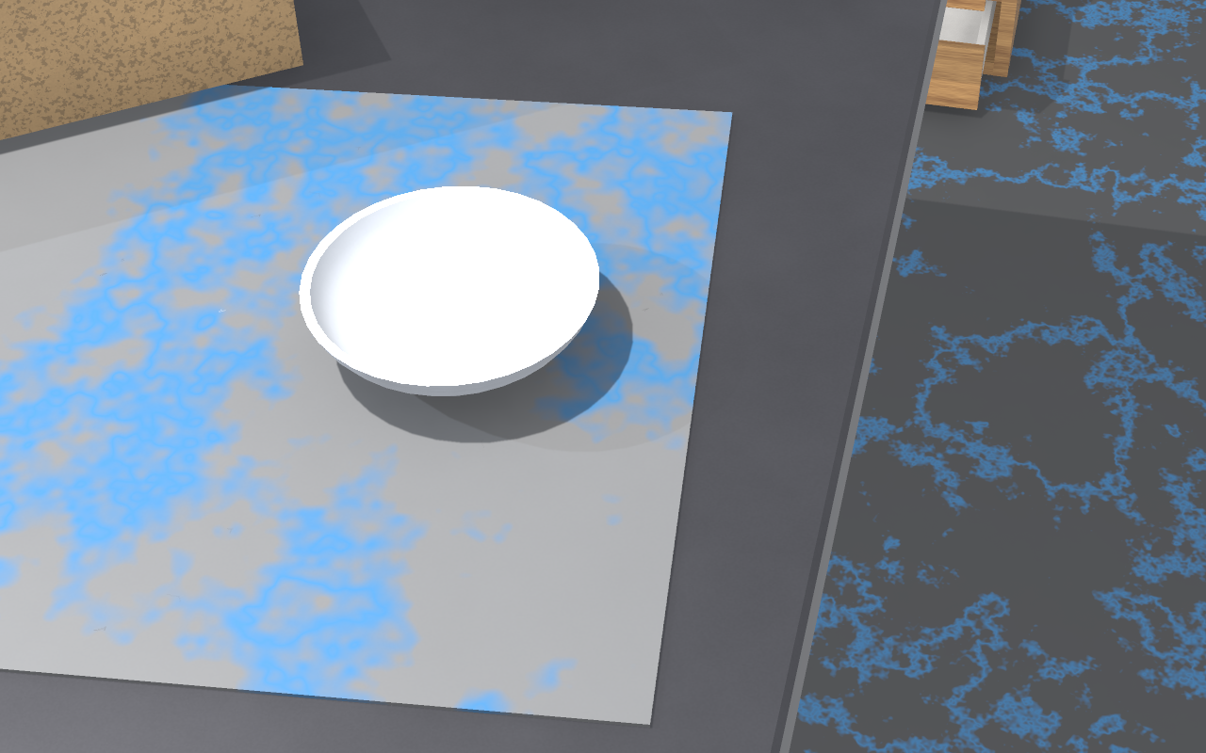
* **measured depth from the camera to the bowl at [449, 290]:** 625 millimetres
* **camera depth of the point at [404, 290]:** 626 millimetres
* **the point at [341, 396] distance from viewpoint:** 600 millimetres
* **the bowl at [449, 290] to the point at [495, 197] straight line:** 31 millimetres
